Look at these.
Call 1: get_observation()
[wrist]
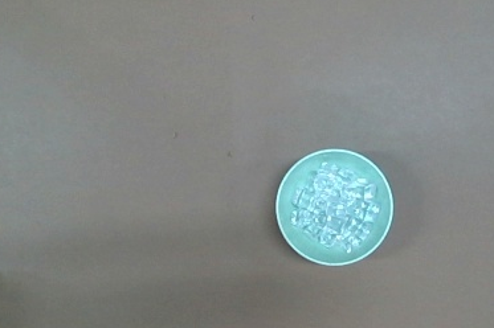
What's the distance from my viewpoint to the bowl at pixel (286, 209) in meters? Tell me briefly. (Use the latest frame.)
0.612 meters.

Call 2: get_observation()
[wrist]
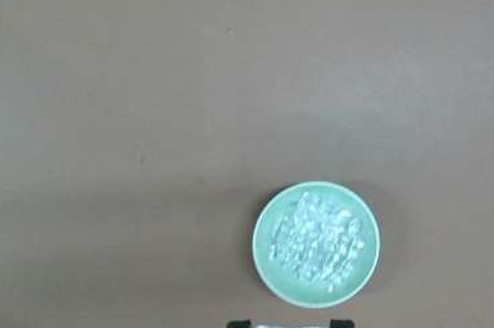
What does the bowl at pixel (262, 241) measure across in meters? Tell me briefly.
Looks like 0.137 meters.

